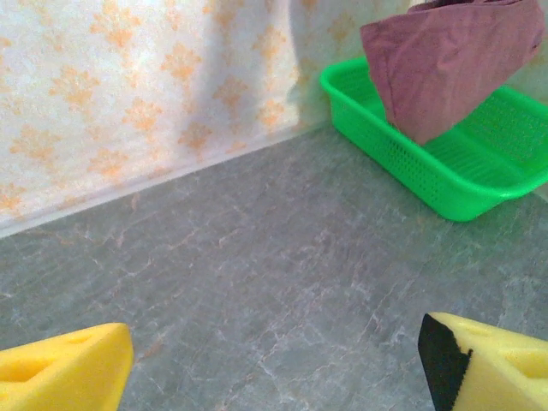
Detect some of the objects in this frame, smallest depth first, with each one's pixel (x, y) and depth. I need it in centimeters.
1. mauve cloth: [431, 64]; 38.7 cm
2. green plastic basket: [498, 153]; 57.7 cm

